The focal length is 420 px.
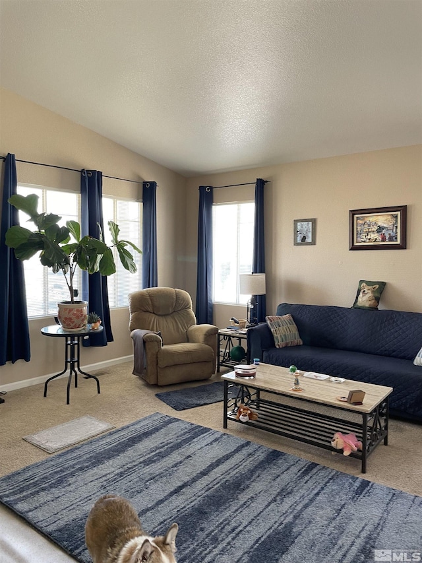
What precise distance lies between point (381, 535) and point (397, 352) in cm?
228

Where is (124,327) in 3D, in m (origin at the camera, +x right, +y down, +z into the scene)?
(-1.16, 0.61, 5.61)

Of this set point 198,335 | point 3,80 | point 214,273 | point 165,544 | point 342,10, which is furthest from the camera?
point 214,273

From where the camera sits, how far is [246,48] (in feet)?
10.4

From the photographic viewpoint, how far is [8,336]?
430 cm

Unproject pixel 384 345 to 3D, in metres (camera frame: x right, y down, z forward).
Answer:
(1.75, 0.65, 4.20)

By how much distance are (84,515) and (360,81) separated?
3.64 m

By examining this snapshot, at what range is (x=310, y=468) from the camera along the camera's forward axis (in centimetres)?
282

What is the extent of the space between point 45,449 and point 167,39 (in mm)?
3218

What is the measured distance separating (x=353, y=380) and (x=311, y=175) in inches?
100

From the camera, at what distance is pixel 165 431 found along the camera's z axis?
133 inches

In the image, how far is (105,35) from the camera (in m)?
3.24

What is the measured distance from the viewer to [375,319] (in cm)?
434

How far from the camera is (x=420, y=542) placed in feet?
6.81

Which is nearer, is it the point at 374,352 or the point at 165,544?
the point at 165,544

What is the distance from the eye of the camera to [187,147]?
520 cm

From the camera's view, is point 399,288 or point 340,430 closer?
point 340,430

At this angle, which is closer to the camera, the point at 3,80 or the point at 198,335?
the point at 3,80

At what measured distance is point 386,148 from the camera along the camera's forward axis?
14.8ft

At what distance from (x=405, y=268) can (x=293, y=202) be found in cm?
157

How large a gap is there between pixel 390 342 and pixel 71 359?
3278mm

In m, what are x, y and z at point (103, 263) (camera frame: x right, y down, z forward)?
(-1.13, -0.19, 4.36)

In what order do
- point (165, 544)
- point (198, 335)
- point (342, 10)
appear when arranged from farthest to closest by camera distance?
point (198, 335)
point (342, 10)
point (165, 544)
